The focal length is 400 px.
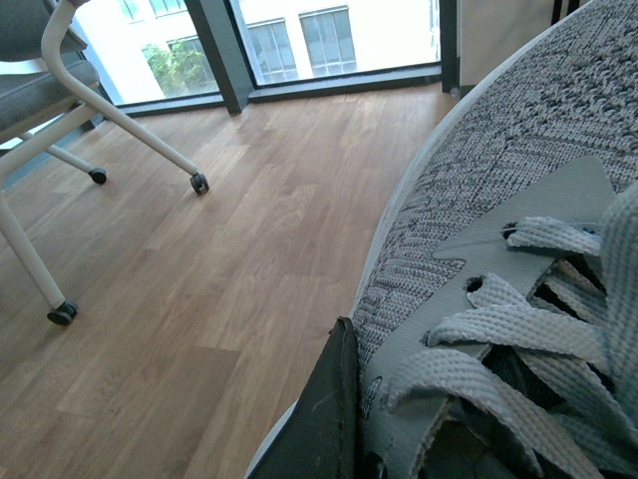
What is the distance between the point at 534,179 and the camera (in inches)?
3.50

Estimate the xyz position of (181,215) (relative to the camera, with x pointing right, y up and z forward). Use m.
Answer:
(-0.401, 0.090, 1.168)

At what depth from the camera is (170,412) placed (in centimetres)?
66.6

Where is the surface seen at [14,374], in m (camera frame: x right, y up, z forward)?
(-0.646, -0.274, 0.837)

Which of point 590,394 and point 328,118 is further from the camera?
point 328,118

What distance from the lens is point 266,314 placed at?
771mm

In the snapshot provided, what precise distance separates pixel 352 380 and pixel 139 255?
1.10m

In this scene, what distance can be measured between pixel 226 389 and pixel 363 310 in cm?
64.3

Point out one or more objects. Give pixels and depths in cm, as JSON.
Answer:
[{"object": "grey knit sneaker", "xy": [478, 200], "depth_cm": 9.3}]

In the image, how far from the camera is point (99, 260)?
1097 millimetres

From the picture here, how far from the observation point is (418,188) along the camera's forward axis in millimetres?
114

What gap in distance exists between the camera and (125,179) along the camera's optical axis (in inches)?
59.52

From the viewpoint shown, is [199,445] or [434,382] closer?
[434,382]

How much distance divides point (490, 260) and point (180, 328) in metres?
0.81

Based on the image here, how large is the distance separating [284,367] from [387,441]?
2.078 ft

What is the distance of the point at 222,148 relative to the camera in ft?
4.83

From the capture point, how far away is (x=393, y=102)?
1.38 m

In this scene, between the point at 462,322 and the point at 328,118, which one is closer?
the point at 462,322
